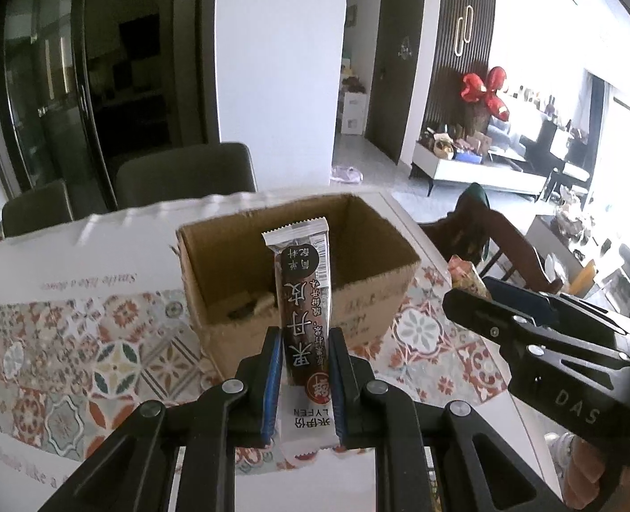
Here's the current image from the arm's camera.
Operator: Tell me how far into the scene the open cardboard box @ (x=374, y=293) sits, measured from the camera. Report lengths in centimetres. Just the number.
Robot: 26.1
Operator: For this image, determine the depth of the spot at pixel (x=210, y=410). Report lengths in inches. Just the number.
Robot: 2.6
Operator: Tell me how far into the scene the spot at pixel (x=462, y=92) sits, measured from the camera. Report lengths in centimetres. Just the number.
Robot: 189.2
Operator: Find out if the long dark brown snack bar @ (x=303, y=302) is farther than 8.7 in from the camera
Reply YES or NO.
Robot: NO.
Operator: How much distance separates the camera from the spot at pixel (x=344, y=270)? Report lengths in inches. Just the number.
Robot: 16.9
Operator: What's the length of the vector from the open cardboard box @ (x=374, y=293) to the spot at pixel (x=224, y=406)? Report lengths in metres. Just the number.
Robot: 0.211
